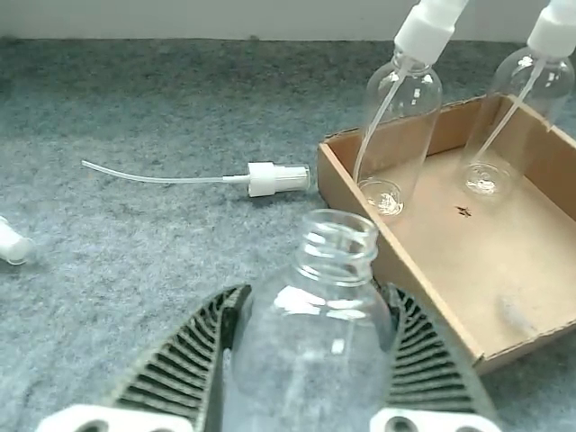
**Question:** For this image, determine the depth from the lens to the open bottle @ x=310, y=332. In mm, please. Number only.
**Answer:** 102

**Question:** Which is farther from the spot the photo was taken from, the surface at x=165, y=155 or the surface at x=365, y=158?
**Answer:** surface at x=165, y=155

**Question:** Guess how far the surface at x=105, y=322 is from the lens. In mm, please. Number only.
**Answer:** 220

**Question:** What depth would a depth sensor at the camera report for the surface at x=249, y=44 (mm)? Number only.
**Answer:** 421

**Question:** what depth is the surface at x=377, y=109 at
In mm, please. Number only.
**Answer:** 220

